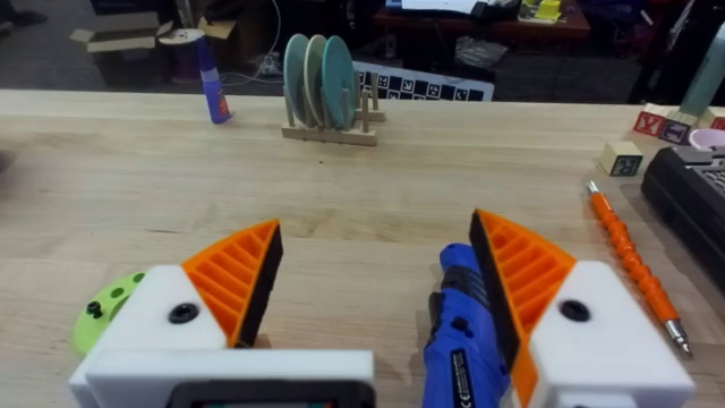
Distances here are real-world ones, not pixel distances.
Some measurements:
Any idea how far the spot at 201,186 is from the spot at 171,365? No need to be exact. Write numbers in words.
four hundred eight millimetres
Please give distance of the spot at 611,178 from the spot at 275,93. No need to be exact. Write numbers in words.
two thousand six hundred twenty-nine millimetres
Which one is less deep in the scene, the spot at 275,93 or the spot at 201,186?
the spot at 201,186
What depth does the camera see the spot at 617,256 at? No need to be exact. Write numbers in words.
three hundred eighty-four millimetres
Which has the larger depth value, the spot at 708,234 or the spot at 611,178?
the spot at 611,178
How far into the scene is the spot at 209,186, counting from the camera? No need to be exact. Write numbers in words.
four hundred seventy-five millimetres
I'm wondering how far the spot at 708,234 is from the spot at 209,186. No need to be exact. Write numbers in words.
four hundred ninety-one millimetres
